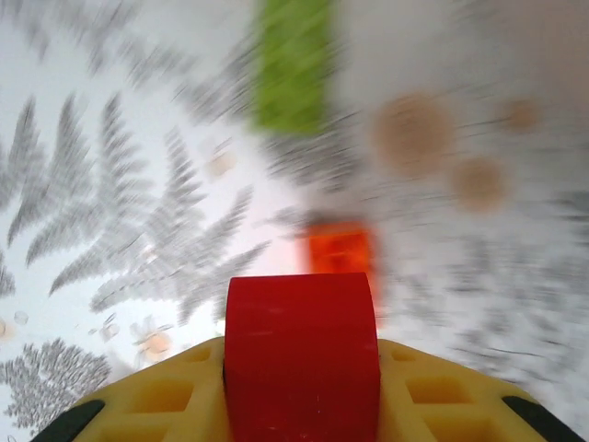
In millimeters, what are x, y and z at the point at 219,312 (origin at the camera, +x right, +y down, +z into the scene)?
(-40, 47, 185)

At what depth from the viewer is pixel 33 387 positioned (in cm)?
18.9

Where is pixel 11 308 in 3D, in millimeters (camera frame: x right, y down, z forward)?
(-145, 44, 180)

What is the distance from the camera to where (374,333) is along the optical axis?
0.246 ft

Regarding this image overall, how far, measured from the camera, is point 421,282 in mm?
188

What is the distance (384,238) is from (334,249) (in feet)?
0.12

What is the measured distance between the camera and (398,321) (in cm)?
19.2

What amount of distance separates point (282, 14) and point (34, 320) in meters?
0.19

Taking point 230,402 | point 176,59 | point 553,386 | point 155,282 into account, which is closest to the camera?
point 230,402

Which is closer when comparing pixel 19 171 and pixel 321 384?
pixel 321 384

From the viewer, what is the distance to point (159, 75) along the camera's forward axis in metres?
0.16

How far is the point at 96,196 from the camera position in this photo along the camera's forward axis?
0.559ft

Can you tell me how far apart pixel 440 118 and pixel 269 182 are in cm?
8.7

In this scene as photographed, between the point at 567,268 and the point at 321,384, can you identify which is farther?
the point at 567,268

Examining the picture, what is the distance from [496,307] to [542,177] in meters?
0.07

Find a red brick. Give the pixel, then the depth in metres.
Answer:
(301, 336), 0.073 metres

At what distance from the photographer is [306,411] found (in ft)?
0.23

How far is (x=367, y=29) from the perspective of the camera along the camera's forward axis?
16.1 cm
